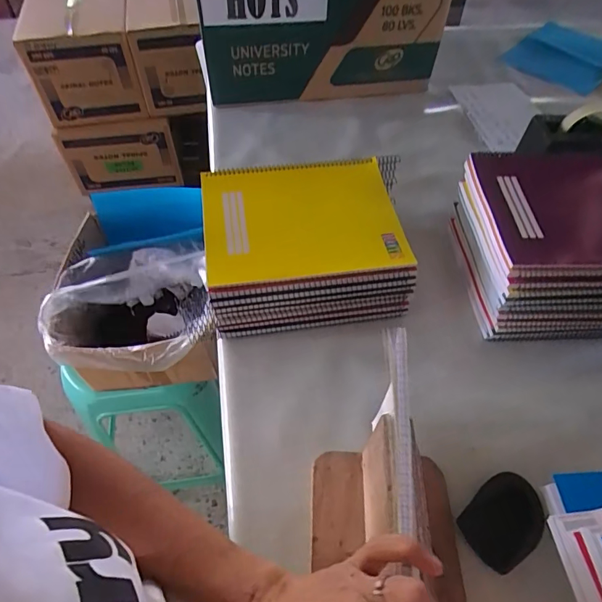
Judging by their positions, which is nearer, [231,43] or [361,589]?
[361,589]

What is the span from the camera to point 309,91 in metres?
0.801

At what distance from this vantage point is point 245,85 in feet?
2.644

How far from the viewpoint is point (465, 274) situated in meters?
0.604

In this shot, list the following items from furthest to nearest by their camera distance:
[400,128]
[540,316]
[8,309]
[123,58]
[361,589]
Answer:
1. [8,309]
2. [123,58]
3. [400,128]
4. [540,316]
5. [361,589]

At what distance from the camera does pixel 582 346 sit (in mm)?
552

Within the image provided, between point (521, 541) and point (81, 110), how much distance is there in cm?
145.7

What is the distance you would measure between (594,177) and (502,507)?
42.6 cm

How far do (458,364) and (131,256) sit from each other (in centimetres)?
54.5

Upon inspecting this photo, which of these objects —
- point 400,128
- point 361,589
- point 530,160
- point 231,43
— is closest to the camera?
point 361,589

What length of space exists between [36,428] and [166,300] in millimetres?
482

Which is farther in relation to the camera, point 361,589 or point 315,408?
point 315,408

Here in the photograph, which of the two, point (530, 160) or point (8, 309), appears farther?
point (8, 309)

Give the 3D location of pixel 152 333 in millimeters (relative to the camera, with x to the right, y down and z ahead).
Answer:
(-243, 54, 731)

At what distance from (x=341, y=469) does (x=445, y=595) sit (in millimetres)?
141

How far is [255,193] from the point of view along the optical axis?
62.9 centimetres

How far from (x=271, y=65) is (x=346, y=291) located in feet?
1.488

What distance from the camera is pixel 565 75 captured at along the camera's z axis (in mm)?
877

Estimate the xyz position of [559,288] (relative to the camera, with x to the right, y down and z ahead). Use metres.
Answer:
(0.289, -0.014, 0.500)

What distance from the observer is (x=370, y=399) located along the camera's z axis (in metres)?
0.520

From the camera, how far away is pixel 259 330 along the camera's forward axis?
0.561m

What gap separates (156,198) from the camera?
2.466 ft

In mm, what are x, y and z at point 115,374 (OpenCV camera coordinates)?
(-307, 122, 740)
